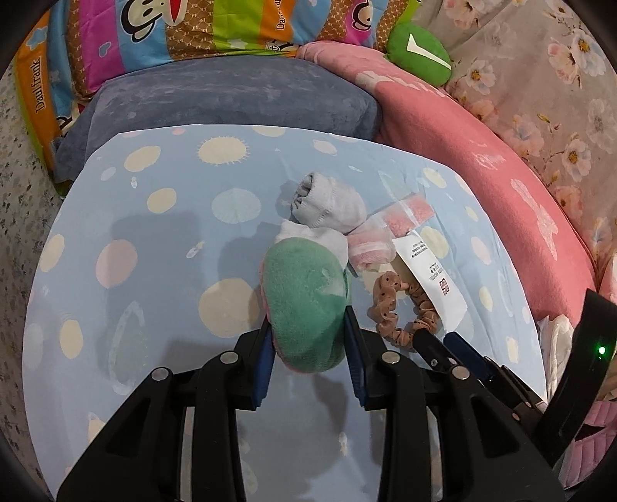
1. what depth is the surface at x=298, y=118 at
44.9 centimeters
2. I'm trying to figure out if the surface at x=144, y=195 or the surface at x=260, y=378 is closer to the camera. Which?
The surface at x=260, y=378
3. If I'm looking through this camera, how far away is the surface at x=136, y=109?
27.5 centimeters
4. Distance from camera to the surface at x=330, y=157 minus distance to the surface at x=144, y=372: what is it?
17.2 centimeters
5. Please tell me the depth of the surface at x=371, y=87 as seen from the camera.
53.6 centimeters
